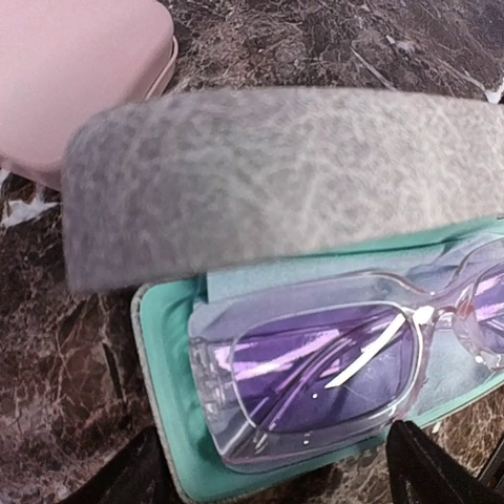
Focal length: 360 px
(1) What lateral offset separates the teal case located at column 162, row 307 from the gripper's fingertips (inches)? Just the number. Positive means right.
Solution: -1.2
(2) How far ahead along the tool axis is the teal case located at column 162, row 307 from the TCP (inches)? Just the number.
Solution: 0.5
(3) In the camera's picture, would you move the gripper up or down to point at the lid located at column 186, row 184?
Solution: up
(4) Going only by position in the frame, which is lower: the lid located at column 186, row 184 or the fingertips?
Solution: the fingertips
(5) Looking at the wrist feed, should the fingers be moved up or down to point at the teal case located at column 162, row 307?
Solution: up
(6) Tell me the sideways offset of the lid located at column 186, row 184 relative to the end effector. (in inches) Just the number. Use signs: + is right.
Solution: -0.4
